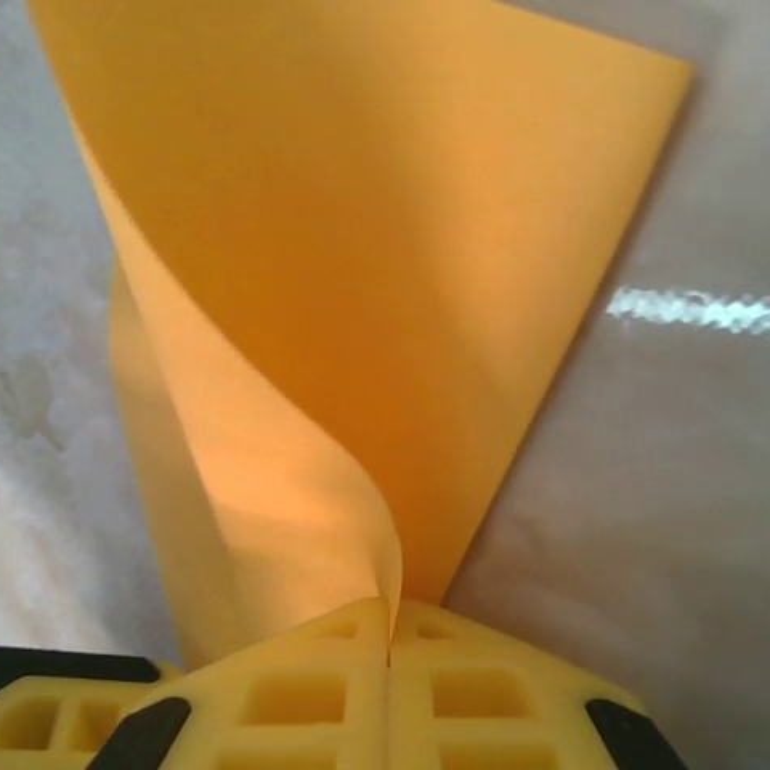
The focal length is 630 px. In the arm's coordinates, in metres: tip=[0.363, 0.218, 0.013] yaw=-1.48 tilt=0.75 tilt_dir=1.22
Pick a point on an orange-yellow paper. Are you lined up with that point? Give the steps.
Orange-yellow paper: at (368, 201)
Spot straight below the gripper: (410, 618)
Error right in the image ≈ -0.003 m
Error up in the image ≈ 0.060 m
Image right, in the arm's axes = (cos(yaw), sin(yaw)) = (cos(-1.48), sin(-1.48)) = (0.091, -0.996)
Image up, in the arm's axes = (-sin(yaw), cos(yaw)) = (0.996, 0.091)
Move = error right * image right + error up * image up = -0.003 * (0.091, -0.996) + 0.060 * (0.996, 0.091) = (0.059, 0.008) m
New position = tip + move = (0.363, 0.218) + (0.059, 0.008) = (0.422, 0.226) m
Length of the move = sqrt(0.059^2 + 0.008^2) = 0.060 m
Lined up (within 0.02 m)? 0.060 >= 0.02, so no
